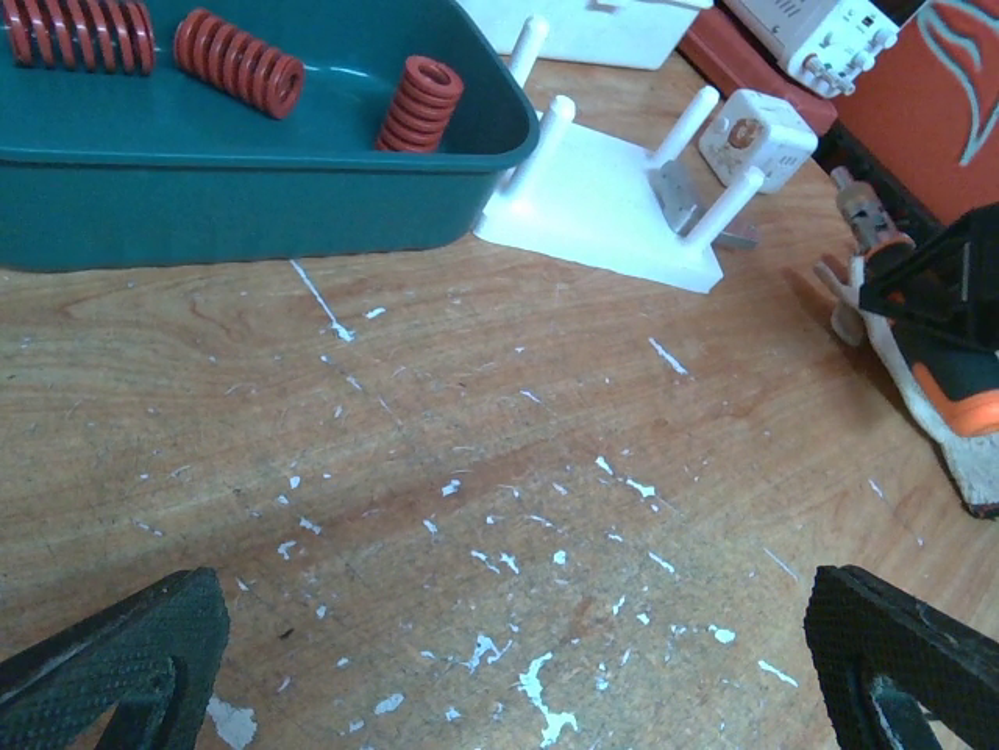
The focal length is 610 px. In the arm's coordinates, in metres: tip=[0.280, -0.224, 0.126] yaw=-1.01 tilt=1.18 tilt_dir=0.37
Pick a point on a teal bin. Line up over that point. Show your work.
Teal bin: pixel (130, 171)
Going straight down, the gripper lands at: (362, 728)
Gap right in the image ≈ -0.105 m
Gap up in the image ≈ 0.132 m
Image right, in the arm's axes = (cos(yaw), sin(yaw)) = (cos(-1.01), sin(-1.01)) = (0.532, -0.847)
Image up, in the arm's axes = (-sin(yaw), cos(yaw)) = (0.847, 0.532)
Move = gap right × image right + gap up × image up = -0.105 × (0.532, -0.847) + 0.132 × (0.847, 0.532) = (0.056, 0.159) m
New position = tip + move = (0.280, -0.224) + (0.056, 0.159) = (0.336, -0.065) m
Length of the move = √(0.056² + 0.159²) = 0.169 m
Lined up to begin with (within 0.02 m)? 0.169 ≥ 0.02, so no
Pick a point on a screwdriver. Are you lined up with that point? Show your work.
Screwdriver: pixel (956, 375)
Going straight down, the gripper lands at: (362, 728)
Gap right in the image ≈ 0.257 m
Gap up in the image ≈ 0.161 m
Image right, in the arm's axes = (cos(yaw), sin(yaw)) = (cos(-1.01), sin(-1.01)) = (0.532, -0.847)
Image up, in the arm's axes = (-sin(yaw), cos(yaw)) = (0.847, 0.532)
Move = gap right × image right + gap up × image up = 0.257 × (0.532, -0.847) + 0.161 × (0.847, 0.532) = (0.273, -0.132) m
New position = tip + move = (0.280, -0.224) + (0.273, -0.132) = (0.553, -0.356) m
Length of the move = √(0.273² + (-0.132)²) = 0.303 m
Lined up (within 0.02 m)? 0.303 ≥ 0.02, so no
